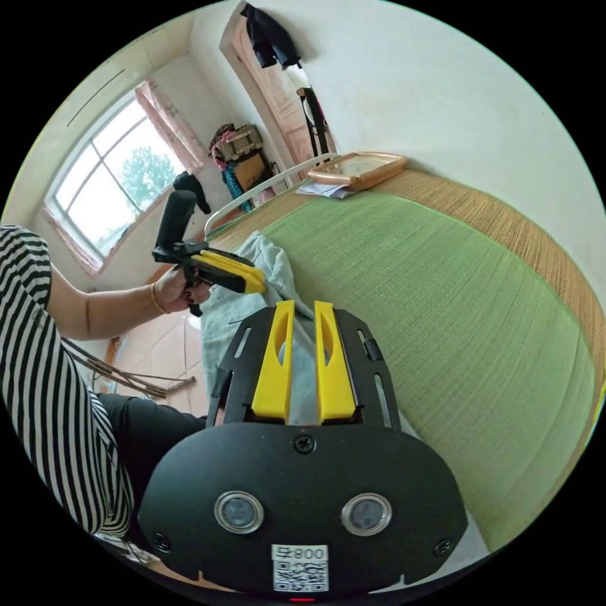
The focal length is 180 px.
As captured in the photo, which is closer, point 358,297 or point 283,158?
point 358,297

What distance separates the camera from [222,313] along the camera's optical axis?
500 mm

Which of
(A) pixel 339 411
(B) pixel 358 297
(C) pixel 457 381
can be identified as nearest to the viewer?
(A) pixel 339 411

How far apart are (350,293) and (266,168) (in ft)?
9.545

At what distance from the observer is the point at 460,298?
0.308 metres

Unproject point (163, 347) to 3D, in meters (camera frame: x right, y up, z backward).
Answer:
(-1.737, -0.467, -1.725)

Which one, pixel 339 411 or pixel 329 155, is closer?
pixel 339 411

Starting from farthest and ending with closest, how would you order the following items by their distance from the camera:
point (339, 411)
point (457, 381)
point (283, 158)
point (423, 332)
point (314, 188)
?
point (283, 158), point (314, 188), point (423, 332), point (457, 381), point (339, 411)

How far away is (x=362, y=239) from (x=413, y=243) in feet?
0.519

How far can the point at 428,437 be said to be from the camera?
0.208 metres

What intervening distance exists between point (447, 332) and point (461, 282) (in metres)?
0.142

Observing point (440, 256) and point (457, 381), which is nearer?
point (457, 381)

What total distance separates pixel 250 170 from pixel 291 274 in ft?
8.985

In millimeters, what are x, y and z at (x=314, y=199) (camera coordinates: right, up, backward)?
(40, 538, -783)

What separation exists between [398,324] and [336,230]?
402 millimetres

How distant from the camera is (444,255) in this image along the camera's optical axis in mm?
375

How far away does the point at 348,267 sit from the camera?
46.9 cm

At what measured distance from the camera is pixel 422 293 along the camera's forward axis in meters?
0.353

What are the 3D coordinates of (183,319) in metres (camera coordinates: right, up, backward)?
(-1.478, -0.121, -1.850)

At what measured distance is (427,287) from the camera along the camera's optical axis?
0.355m

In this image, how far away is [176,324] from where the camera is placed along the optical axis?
1.861 meters

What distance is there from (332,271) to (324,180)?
2.062 feet

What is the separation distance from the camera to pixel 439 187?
0.528 metres
